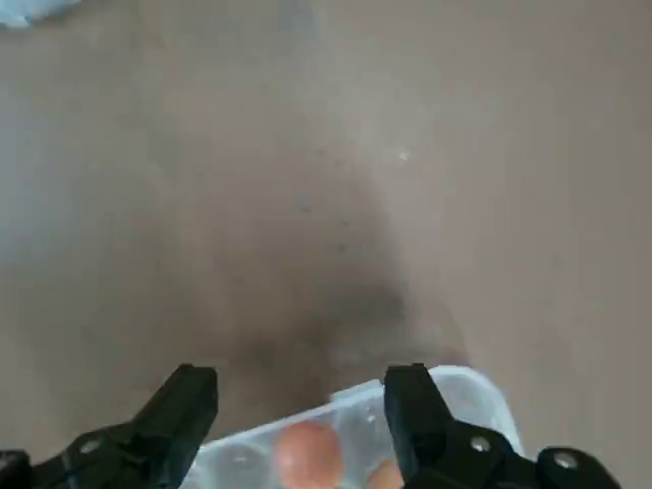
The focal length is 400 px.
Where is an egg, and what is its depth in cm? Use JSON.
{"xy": [309, 460], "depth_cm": 23.0}
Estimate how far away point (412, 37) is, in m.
0.243
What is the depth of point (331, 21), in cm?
24.4
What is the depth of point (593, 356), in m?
0.260
